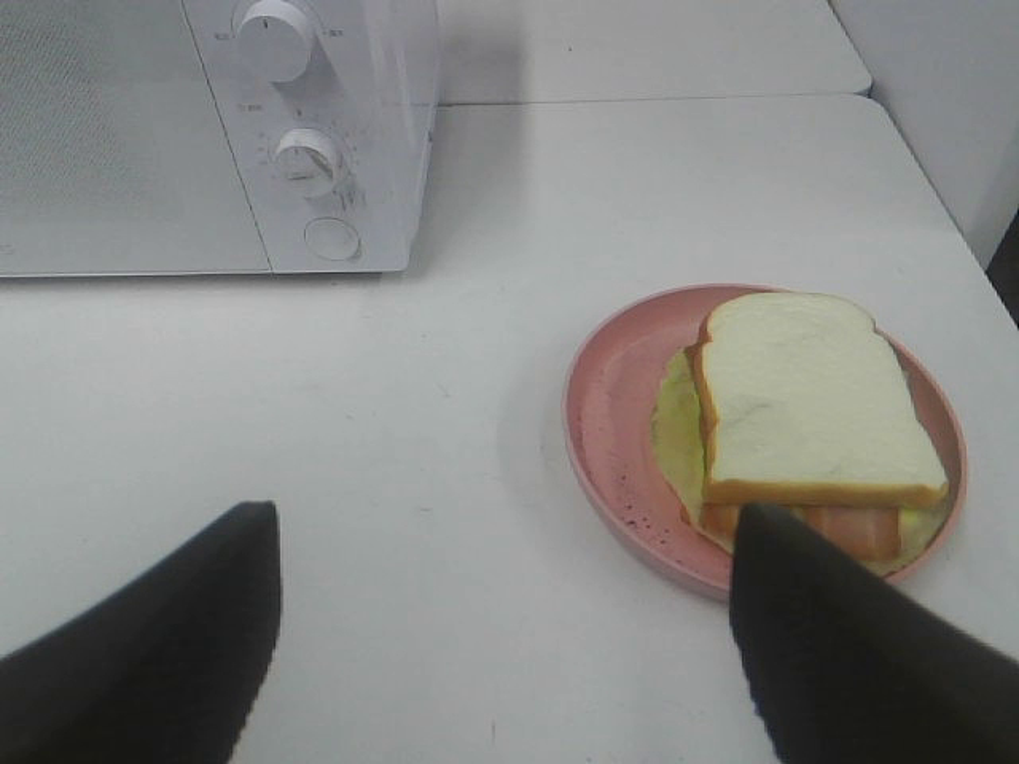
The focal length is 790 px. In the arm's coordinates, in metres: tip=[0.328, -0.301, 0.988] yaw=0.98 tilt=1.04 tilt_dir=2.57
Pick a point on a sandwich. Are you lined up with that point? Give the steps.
Sandwich: at (815, 397)
Going straight down, the gripper lands: below the image
Error right in the image ≈ 0.153 m
Error up in the image ≈ 0.183 m
Image right, in the arm's axes = (cos(yaw), sin(yaw)) = (cos(0.98), sin(0.98)) = (0.557, 0.830)
Image up, in the arm's axes = (-sin(yaw), cos(yaw)) = (-0.830, 0.557)
Move = error right × image right + error up × image up = 0.153 × (0.557, 0.830) + 0.183 × (-0.830, 0.557) = (-0.067, 0.229) m
New position = tip + move = (0.328, -0.301) + (-0.067, 0.229) = (0.261, -0.072) m
Length of the move = √((-0.067)² + 0.229²) = 0.239 m
Lined up (within 0.02 m)? 0.239 ≥ 0.02, so no
